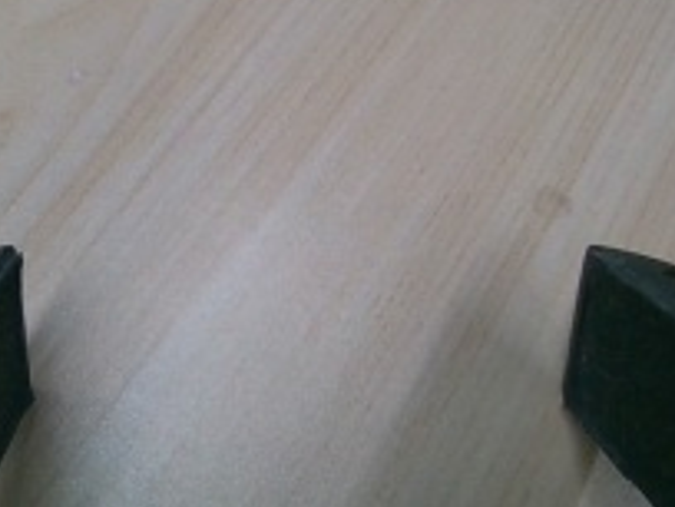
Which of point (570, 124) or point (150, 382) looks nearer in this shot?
point (150, 382)

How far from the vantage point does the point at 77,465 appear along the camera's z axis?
0.10 meters

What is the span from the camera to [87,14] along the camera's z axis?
0.13 m

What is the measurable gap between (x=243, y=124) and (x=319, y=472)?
6.1cm

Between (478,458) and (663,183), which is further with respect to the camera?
(663,183)

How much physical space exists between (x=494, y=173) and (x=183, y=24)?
0.06m

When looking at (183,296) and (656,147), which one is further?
(656,147)

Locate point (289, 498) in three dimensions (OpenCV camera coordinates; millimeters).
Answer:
(-7, 33, 98)

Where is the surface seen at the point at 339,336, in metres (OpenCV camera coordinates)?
(0.000, 0.012, 0.110)

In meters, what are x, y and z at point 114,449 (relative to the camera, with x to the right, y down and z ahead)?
(-0.031, 0.027, 0.097)

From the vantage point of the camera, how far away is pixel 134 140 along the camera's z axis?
0.399 ft

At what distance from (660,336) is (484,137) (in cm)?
5.9

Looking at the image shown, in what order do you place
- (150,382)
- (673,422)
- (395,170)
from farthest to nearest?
(395,170) > (150,382) > (673,422)

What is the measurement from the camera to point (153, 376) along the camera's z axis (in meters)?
0.10

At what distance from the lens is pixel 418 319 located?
4.44 inches

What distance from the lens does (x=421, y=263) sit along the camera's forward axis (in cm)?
11.7

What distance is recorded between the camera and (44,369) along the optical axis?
0.10 metres

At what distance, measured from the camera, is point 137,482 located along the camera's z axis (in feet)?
0.31

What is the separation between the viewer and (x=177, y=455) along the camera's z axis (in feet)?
0.32

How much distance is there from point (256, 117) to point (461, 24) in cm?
4.6

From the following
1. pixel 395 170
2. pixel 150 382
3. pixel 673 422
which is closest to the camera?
pixel 673 422

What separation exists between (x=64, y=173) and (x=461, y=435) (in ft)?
0.25
